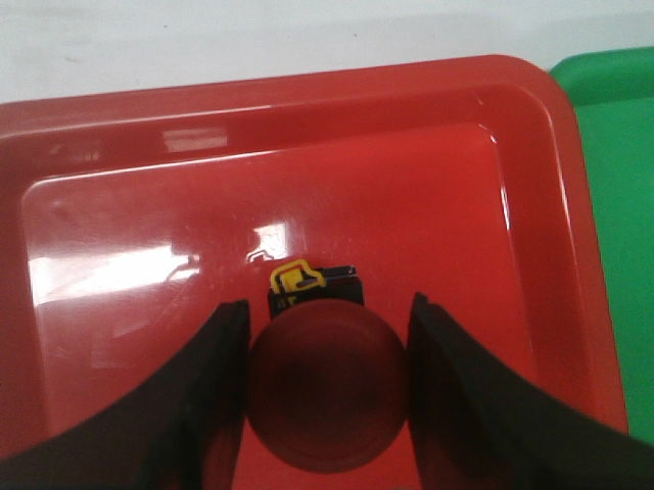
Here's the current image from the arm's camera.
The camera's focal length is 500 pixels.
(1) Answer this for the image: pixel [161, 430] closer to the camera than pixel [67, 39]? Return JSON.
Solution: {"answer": true}
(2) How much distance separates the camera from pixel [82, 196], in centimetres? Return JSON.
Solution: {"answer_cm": 21.1}
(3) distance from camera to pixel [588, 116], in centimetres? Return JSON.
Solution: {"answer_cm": 26.2}
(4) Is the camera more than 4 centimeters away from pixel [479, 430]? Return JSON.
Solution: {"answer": true}
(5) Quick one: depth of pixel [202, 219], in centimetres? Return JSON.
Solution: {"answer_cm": 22.1}
